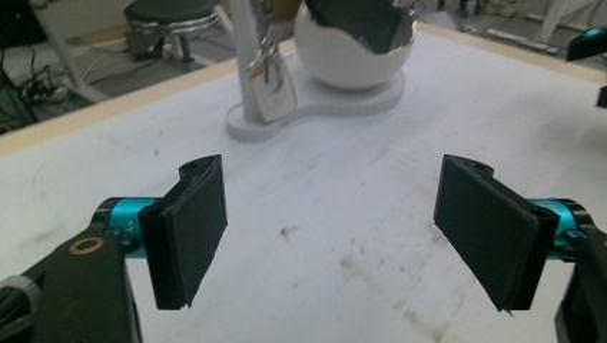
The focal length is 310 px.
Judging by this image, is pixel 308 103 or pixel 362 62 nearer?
pixel 362 62

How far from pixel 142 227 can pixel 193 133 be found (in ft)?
0.882

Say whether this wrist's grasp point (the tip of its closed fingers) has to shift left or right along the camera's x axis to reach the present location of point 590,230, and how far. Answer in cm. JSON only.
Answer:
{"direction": "right", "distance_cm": 5.9}

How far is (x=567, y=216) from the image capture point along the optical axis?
7.6 centimetres

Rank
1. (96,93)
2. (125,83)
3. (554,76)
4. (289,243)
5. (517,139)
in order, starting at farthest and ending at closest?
(125,83) → (96,93) → (554,76) → (517,139) → (289,243)

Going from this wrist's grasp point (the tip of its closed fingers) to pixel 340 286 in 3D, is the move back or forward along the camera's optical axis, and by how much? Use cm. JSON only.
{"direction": "forward", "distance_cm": 9.1}

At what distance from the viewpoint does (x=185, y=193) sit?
3.08 inches

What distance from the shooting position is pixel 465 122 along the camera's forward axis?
1.156 feet

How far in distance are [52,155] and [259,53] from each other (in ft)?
0.720

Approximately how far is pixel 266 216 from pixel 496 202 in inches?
7.30

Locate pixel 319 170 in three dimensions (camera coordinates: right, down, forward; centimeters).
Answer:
(1.5, -0.1, 28.5)

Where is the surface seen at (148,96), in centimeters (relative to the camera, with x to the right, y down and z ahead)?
(-19.6, -9.5, 39.0)

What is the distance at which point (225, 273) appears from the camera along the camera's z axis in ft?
0.683

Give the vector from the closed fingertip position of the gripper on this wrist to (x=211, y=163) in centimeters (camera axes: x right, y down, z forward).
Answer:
(-3.9, -1.0, -1.6)

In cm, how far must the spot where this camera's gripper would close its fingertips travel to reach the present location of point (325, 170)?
17.2

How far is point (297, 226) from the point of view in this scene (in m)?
0.239

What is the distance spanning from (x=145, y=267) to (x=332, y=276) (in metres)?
0.127

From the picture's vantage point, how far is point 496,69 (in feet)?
1.509

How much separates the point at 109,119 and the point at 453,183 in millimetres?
359

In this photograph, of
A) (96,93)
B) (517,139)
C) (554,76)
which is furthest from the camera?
(96,93)

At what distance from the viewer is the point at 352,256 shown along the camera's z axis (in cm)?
22.1

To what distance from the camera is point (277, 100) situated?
30.4cm

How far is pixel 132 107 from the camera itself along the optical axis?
357 mm

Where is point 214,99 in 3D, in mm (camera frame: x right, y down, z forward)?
(-108, -87, 373)

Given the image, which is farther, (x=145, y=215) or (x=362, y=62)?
(x=362, y=62)

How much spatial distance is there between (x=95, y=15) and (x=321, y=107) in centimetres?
163.1

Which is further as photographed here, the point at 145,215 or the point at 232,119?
the point at 232,119
